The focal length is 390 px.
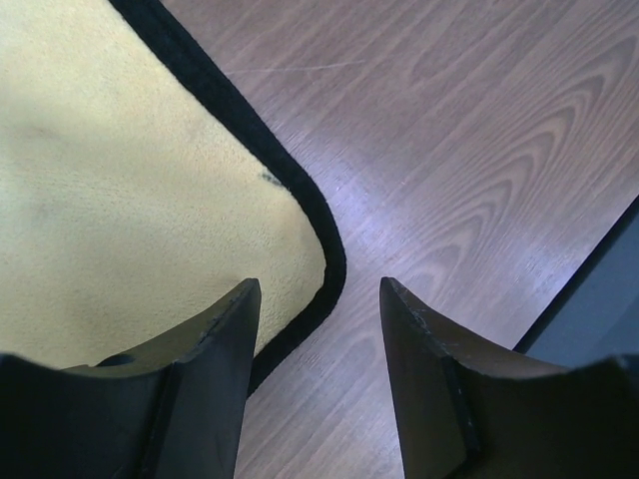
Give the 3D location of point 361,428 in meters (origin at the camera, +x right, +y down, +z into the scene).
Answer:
(0.019, 0.093, 0.185)

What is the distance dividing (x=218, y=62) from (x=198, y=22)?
17 mm

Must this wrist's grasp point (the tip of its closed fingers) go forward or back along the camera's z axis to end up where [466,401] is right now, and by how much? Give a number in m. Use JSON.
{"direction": "back", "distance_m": 0.087}

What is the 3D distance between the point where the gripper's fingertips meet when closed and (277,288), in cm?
2.8

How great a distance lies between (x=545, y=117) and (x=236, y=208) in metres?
0.18

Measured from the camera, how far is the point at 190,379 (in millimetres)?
72

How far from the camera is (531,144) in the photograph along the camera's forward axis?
211 mm

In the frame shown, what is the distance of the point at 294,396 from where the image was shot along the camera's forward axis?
0.17m

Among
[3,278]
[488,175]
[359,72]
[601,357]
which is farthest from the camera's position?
[601,357]

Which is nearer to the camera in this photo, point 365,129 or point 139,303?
point 139,303

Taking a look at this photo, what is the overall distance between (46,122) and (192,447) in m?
0.13

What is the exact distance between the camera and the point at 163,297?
0.15 m

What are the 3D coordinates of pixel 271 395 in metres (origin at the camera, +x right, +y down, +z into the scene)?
(-0.023, 0.071, 0.171)

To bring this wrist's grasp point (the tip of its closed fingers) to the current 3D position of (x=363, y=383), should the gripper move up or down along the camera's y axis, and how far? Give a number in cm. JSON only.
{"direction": "down", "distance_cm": 5.3}

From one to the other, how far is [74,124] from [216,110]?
2.06 inches

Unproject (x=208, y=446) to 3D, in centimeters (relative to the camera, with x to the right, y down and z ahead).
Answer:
(-2.5, 4.6, 8.3)

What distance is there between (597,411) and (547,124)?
0.22 meters

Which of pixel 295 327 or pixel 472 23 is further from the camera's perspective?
pixel 472 23

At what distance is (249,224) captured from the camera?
164 millimetres

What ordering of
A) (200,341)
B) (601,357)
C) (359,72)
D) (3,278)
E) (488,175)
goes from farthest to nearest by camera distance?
(601,357), (488,175), (359,72), (3,278), (200,341)

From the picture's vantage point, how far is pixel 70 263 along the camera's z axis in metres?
0.15

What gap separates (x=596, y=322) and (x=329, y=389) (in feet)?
0.54

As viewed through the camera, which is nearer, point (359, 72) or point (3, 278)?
point (3, 278)

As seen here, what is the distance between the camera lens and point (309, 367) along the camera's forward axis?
0.18 meters

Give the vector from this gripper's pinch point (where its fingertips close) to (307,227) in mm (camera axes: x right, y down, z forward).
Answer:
(-5, -22, 24)

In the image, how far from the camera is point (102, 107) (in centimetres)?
14.7

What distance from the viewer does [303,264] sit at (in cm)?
17.3
